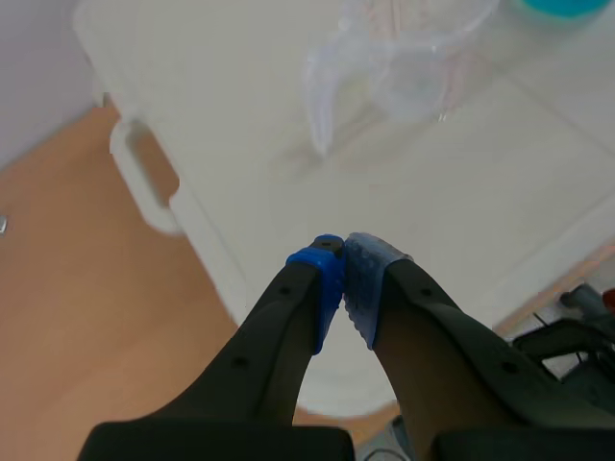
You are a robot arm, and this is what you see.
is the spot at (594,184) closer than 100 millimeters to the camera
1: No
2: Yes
1
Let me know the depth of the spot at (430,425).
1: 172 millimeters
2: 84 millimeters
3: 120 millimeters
2
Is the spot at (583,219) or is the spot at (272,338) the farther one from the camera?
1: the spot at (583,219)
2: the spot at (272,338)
1
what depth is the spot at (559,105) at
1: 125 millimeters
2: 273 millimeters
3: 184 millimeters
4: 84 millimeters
2
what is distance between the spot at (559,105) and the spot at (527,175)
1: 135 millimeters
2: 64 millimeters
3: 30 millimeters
2
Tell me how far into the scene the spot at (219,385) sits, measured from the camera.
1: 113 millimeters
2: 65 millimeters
2
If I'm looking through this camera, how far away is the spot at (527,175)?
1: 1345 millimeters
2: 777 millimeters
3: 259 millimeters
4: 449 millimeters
3
